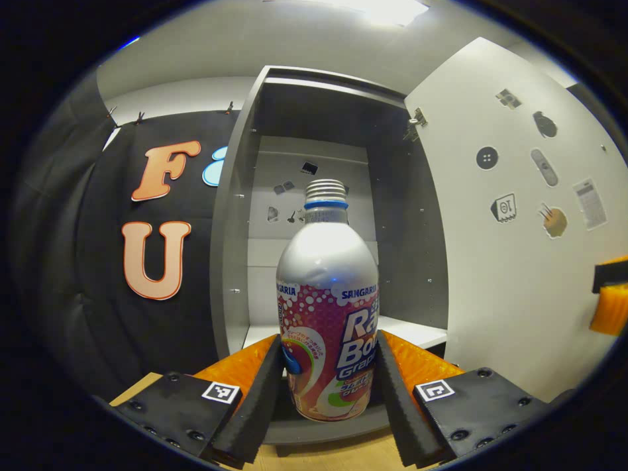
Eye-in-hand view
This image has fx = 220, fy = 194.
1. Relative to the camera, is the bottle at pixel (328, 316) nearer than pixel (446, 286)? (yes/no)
Yes.
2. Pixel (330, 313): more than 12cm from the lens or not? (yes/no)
No.
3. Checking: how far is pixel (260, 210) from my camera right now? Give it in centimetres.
About 54.3cm.
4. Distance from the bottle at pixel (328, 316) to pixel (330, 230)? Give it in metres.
About 0.047m.
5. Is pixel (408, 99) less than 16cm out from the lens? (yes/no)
No.
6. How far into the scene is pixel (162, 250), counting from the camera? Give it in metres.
About 0.607m.
